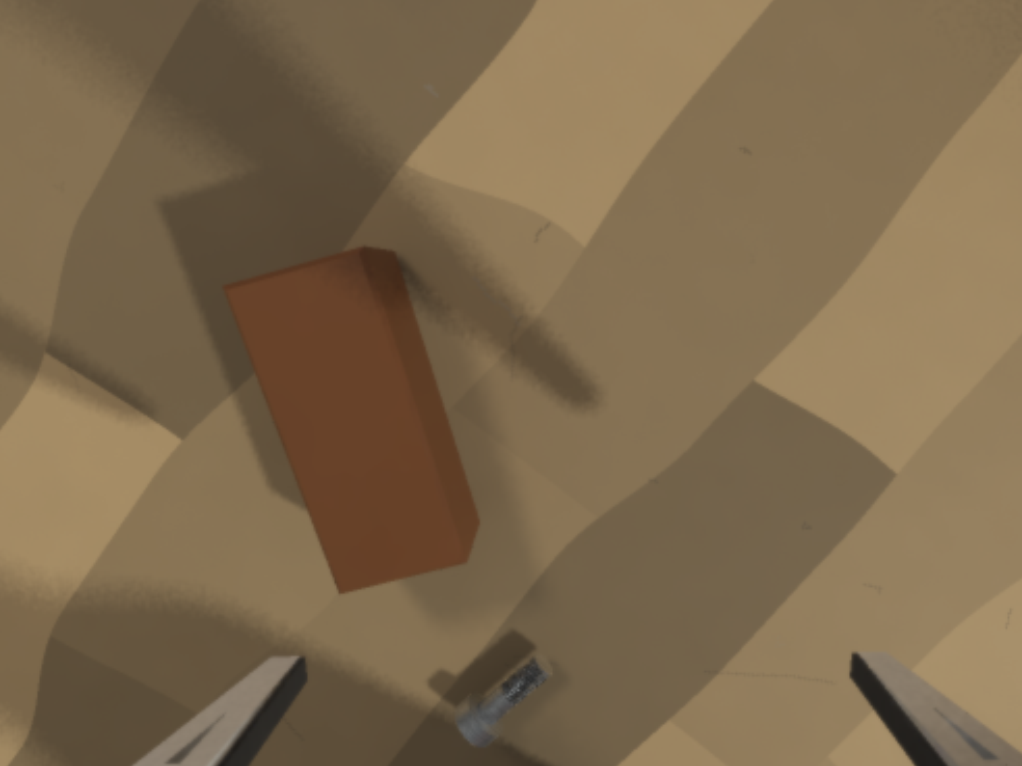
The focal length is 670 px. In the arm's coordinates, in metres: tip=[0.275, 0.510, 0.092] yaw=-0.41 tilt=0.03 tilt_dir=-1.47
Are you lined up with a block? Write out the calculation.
Block: pixel (358, 416)
Going straight down, the gripper lands at: (572, 542)
Gap right in the picture ~ -0.039 m
Gap up in the picture ~ 0.034 m
Picture right, in the arm's axes = (cos(yaw), sin(yaw)) = (cos(-0.41), sin(-0.41)) = (0.917, -0.399)
Picture up, in the arm's axes = (-sin(yaw), cos(yaw)) = (0.399, 0.917)
Move = gap right * picture right + gap up * picture up = -0.039 * (0.917, -0.399) + 0.034 * (0.399, 0.917) = (-0.022, 0.047) m
Target = tip + move = (0.275, 0.510) + (-0.022, 0.047) = (0.253, 0.557) m
Distance to move = sqrt((-0.022)**2 + 0.047**2) = 0.052 m
Lined up (within 0.02 m)? 0.052 >= 0.02, so no
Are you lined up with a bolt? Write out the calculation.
Bolt: pixel (491, 706)
Going straight down, the gripper lands at: (572, 542)
Gap right in the picture ~ -0.019 m
Gap up in the picture ~ -0.037 m
Picture right, in the arm's axes = (cos(yaw), sin(yaw)) = (cos(-0.41), sin(-0.41)) = (0.917, -0.399)
Picture up, in the arm's axes = (-sin(yaw), cos(yaw)) = (0.399, 0.917)
Move = gap right * picture right + gap up * picture up = -0.019 * (0.917, -0.399) + (-0.037) * (0.399, 0.917) = (-0.032, -0.026) m
Target = tip + move = (0.275, 0.510) + (-0.032, -0.026) = (0.243, 0.484) m
Distance to move = sqrt((-0.032)**2 + (-0.026)**2) = 0.041 m
Lined up (within 0.02 m)? 0.041 >= 0.02, so no
